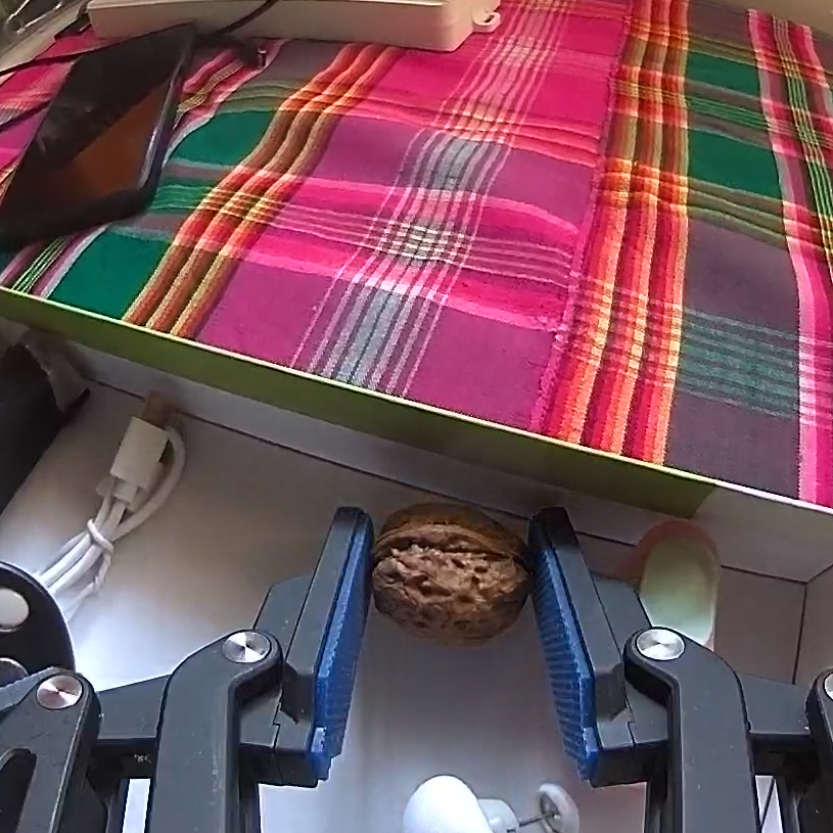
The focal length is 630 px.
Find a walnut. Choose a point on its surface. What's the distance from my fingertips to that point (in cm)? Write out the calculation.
Where the fingertips would meet: at (450, 542), depth ≈ 12.9 cm
Walnut: at (451, 575), depth ≈ 10.4 cm
Forward = object depth - fingertip depth = 10.4 - 12.9 = -2.5 cm
Right of the fingertips ≈ 0.0 cm
Down from the fingertips ≈ -0.1 cm
Total distance = √(forward² + right² + down²) = √((-2.5)² + 0.0² + (-0.1)²) = 2.5 cm
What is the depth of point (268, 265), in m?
0.182
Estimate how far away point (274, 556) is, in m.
0.130
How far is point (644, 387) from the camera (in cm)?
15.4
